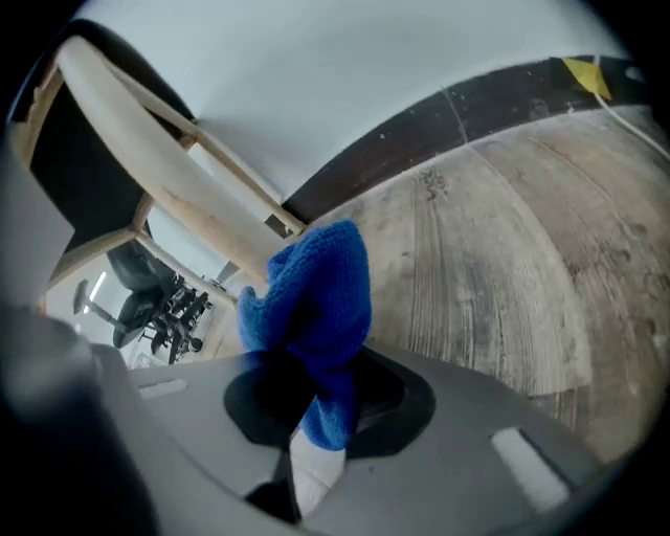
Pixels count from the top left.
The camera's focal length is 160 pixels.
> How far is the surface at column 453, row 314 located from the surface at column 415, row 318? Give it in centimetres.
They're about 2.5 centimetres apart.
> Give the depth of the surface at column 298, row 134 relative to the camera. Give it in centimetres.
The surface at column 298, row 134 sits about 23.9 centimetres away.
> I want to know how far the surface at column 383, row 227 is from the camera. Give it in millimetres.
185 millimetres.
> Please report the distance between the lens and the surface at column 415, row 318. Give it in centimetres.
The depth is 9.7 centimetres.
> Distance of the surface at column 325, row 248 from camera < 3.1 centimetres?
no
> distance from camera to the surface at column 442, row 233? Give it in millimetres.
It's about 121 millimetres away.
